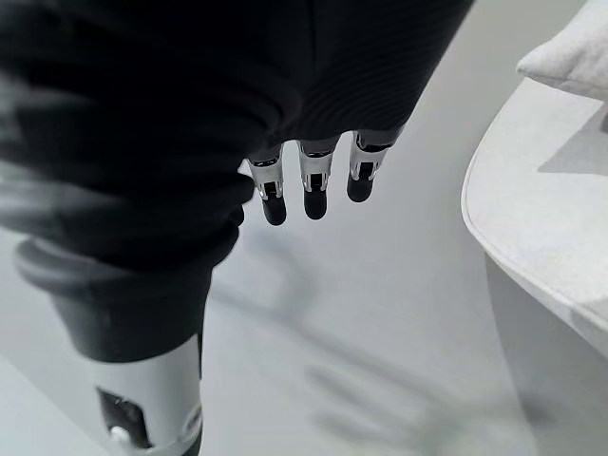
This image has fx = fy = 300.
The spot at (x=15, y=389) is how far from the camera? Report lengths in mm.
592 mm
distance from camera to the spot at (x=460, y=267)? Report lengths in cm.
51.7 cm
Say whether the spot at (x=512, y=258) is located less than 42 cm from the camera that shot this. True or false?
true
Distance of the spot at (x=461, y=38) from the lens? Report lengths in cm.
44.6 cm
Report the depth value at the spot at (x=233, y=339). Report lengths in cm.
64.0 cm
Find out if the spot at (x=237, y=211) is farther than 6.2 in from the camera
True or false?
false
